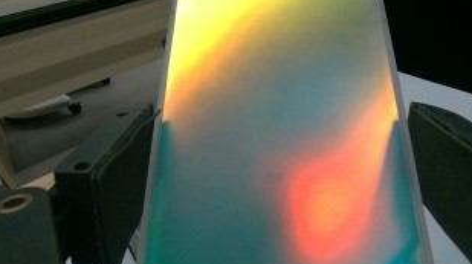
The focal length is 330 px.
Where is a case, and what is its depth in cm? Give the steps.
Position in the image: (280, 119)
Endpoints: (158, 103), (402, 103)
Apparent size = 402 - 158 = 244 px
Real size ≈ 6.6 cm
Depth = focal length * real size / apparent size = 330 * 6.6 / 244 = 8.9 cm
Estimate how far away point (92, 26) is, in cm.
132.6
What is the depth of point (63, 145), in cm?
157.7
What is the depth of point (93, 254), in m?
0.070
